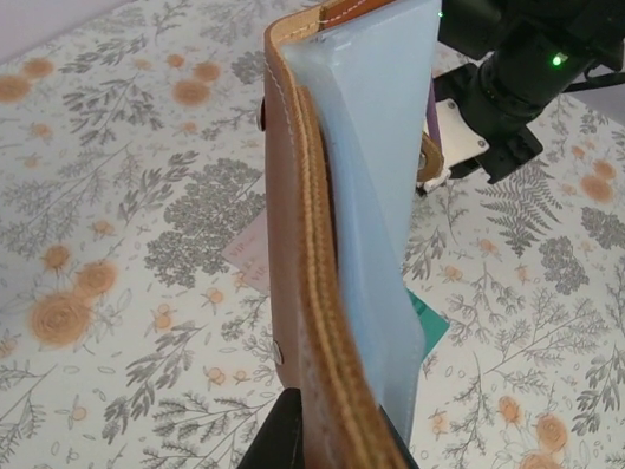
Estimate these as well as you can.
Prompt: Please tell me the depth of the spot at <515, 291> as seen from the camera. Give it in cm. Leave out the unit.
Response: 49.9

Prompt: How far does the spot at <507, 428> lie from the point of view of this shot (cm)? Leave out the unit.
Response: 42.1

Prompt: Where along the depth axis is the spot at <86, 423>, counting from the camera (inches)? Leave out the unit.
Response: 14.3

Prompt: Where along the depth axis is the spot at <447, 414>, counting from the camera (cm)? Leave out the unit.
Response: 41.8

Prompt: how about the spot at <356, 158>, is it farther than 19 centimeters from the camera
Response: No.

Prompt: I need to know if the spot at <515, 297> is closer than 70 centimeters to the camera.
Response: Yes.

